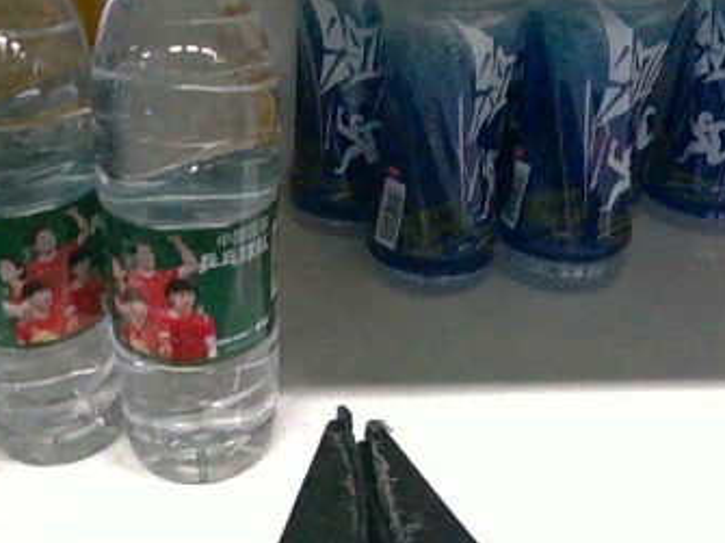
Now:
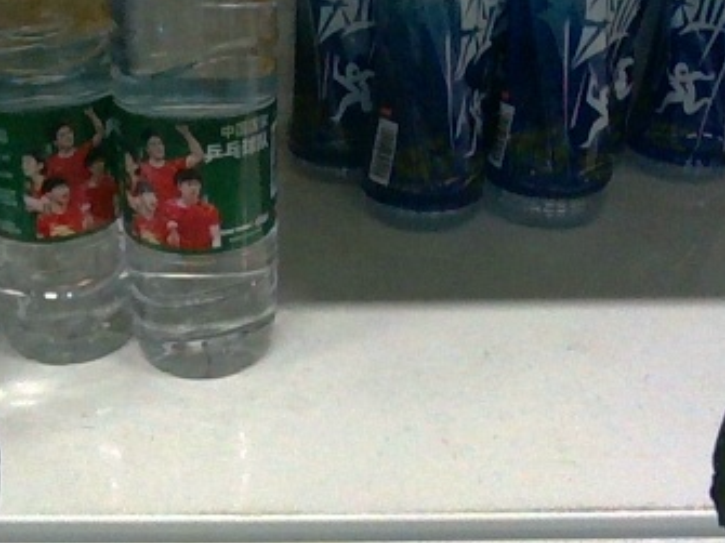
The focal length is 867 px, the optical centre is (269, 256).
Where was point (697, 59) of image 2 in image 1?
[723, 108]
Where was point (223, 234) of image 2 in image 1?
[220, 344]
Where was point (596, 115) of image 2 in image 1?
[617, 178]
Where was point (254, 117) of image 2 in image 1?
[252, 222]
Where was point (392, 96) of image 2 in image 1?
[400, 154]
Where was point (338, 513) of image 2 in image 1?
out of view
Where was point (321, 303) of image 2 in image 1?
[325, 387]
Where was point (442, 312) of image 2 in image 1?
[454, 398]
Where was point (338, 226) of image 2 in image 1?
[342, 289]
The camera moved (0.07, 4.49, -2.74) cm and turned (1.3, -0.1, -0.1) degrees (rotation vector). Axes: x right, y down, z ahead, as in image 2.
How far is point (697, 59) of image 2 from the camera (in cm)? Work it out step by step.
Match in image 1: (723, 108)
Lens distortion: small
Corrected for the turn = (723, 108) rotated by (-1.3, 0.1, 0.1) degrees = (724, 129)
Shift in y = 129 - 59 = 70 px
Pixels from centre = 129 - 256 = -127 px
Depth = (focal length × move down - pixels from centre × move ahead) / shift = (867 × 4.49 - (-127) × (-2.74)) / 70 = (3892.83 - 347.98) / 70 = 3544.85 / 70 = 50.6 cm
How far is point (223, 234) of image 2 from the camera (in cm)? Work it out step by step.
Match in image 1: (220, 344)
Lens distortion: small
Corrected for the turn = (220, 344) rotated by (-1.3, 0.1, 0.1) degrees = (221, 364)
Shift in y = 364 - 234 = 130 px
Pixels from centre = 364 - 256 = 108 px
Depth = (focal length × move down - pixels from centre × move ahead) / shift = (867 × 4.49 - 108 × (-2.74)) / 130 = (3892.83 - (-295.92)) / 130 = 4188.75 / 130 = 32.2 cm
